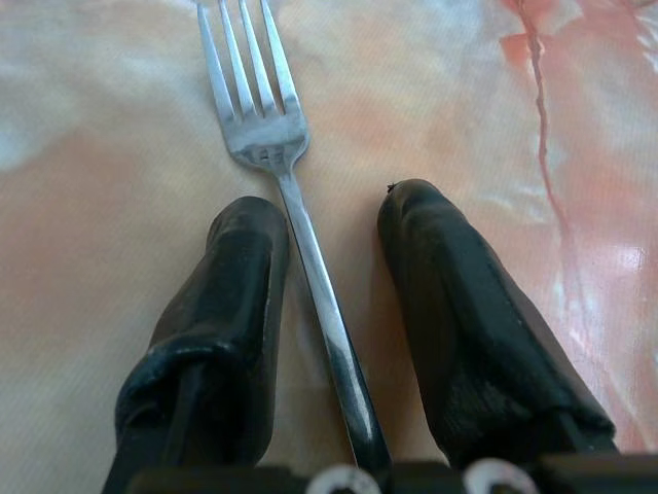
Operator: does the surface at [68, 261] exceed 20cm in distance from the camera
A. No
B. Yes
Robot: A
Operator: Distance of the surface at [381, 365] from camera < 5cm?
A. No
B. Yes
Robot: A
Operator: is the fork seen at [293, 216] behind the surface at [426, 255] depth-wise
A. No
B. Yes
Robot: B
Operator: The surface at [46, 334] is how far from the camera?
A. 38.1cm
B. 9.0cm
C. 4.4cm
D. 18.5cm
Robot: B
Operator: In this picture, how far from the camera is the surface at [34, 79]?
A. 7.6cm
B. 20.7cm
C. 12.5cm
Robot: C
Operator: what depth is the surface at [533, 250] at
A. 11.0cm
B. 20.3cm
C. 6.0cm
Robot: A
